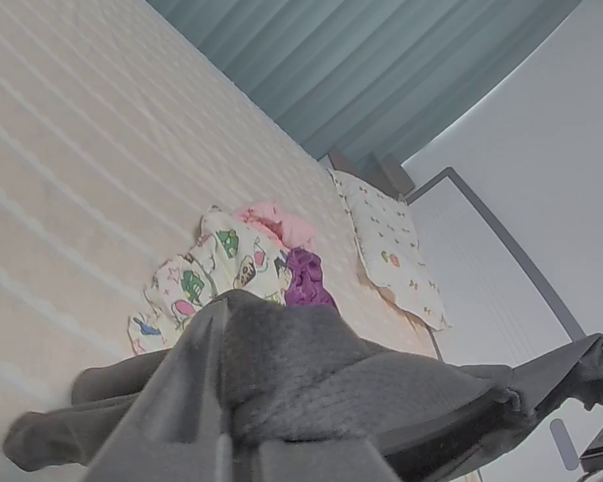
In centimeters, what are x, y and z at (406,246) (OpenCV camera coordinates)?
(40.9, 3.3, 135.3)

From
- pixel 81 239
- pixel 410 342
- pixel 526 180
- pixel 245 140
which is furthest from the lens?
pixel 526 180

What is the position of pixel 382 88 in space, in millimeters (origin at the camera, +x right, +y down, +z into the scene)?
(452, -770, 1660)

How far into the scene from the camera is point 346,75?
62.71 inches

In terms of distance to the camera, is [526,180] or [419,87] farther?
[419,87]

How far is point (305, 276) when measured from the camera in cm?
62.3

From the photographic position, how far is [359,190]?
1.44 meters

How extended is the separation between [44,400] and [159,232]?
0.29 meters

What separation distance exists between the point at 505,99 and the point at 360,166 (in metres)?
0.89

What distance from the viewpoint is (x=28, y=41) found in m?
0.40

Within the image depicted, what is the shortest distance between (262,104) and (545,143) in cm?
136.0

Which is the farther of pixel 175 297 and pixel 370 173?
pixel 370 173

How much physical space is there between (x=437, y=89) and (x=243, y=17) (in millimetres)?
1109

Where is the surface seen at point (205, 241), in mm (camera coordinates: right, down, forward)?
(-140, 3, 493)

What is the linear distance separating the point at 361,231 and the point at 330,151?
0.79 m

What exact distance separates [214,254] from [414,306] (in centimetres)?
87.7

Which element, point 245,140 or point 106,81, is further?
point 245,140

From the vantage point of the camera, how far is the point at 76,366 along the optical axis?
295mm

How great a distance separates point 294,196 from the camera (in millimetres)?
1031

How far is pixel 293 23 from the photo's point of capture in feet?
4.53

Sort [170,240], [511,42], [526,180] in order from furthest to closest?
[511,42]
[526,180]
[170,240]

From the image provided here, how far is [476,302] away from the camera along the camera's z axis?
47.45 inches

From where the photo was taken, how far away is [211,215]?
0.53 metres
